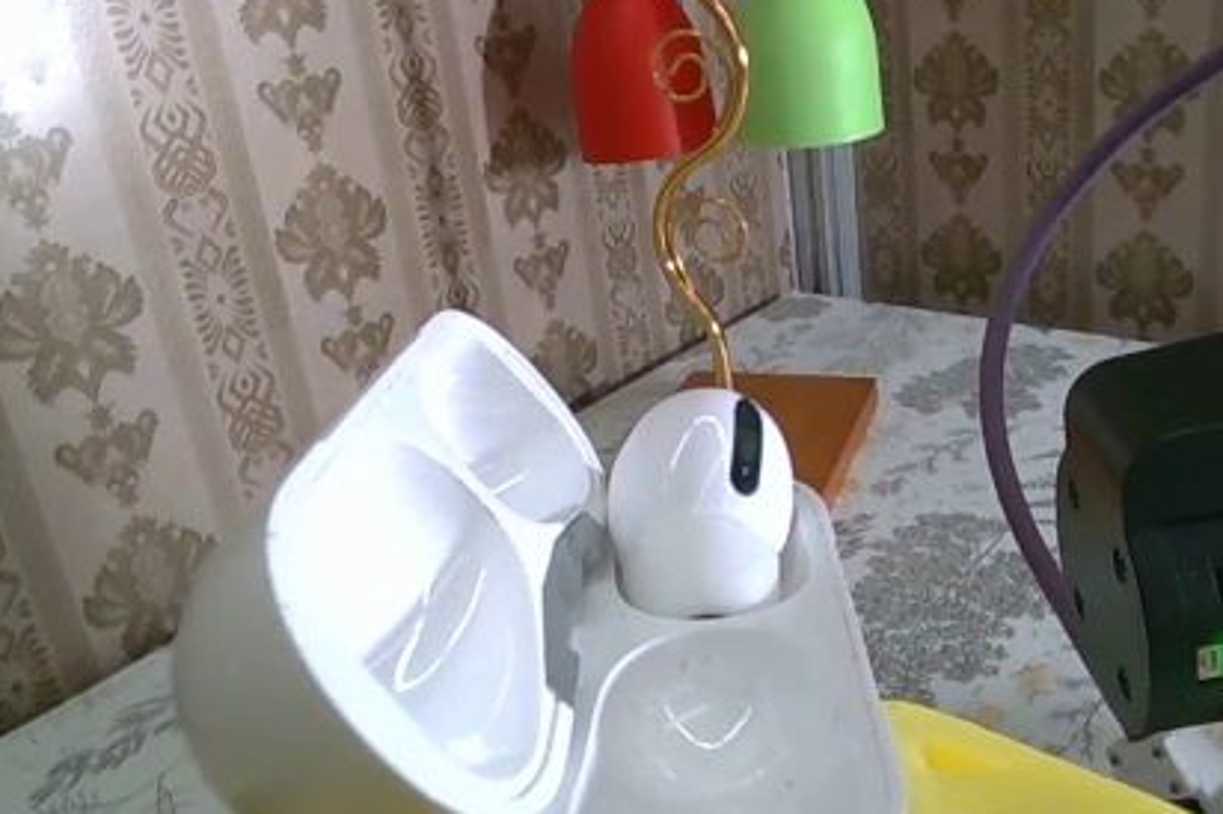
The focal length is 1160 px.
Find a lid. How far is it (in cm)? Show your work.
Position in the image: (434, 536)
Opposite edges: (280, 490), (566, 757)
Apparent span = √((566 − 280)² + (757 − 490)²) = 391 px
Real span ≈ 2.2 cm
Depth = focal length × real span / apparent span = 1160 × 2.2 / 391 = 6.5 cm
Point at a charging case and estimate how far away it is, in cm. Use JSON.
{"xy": [420, 675], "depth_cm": 6.1}
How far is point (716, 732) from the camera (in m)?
0.068
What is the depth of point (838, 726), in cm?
6.8
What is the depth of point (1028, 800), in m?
0.070
